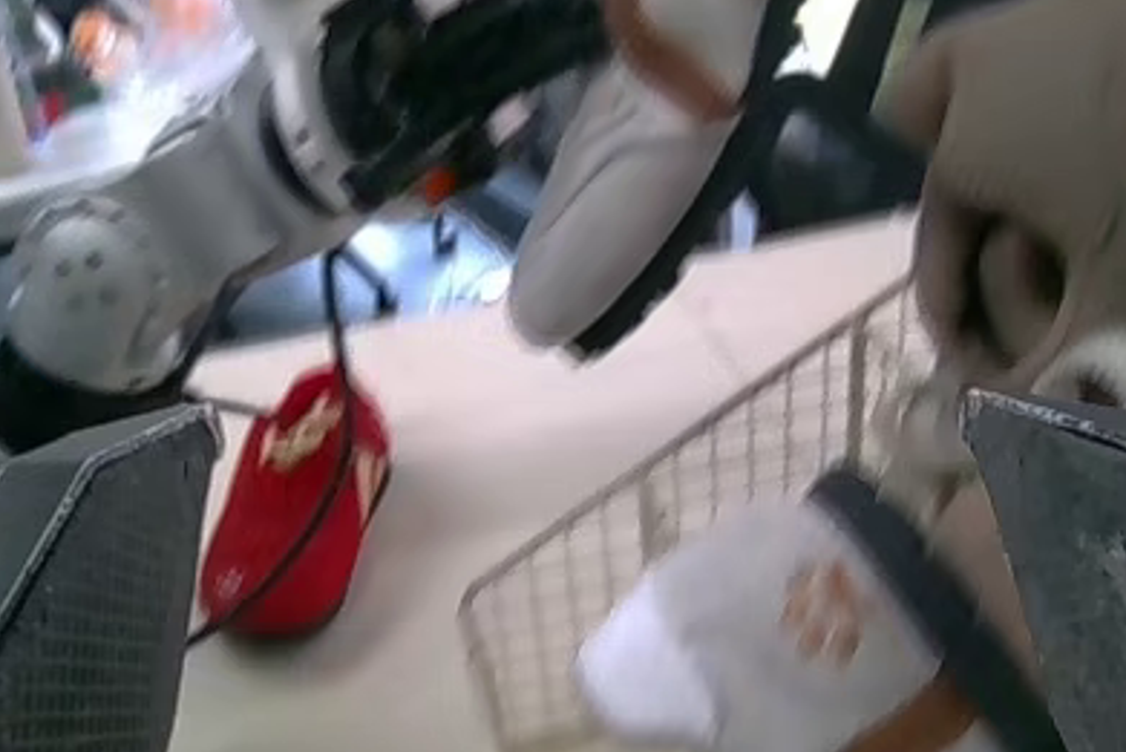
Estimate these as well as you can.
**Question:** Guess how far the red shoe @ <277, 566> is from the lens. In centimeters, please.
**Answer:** approximately 49.4 cm

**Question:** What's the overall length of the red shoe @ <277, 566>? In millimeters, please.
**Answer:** approximately 131 mm

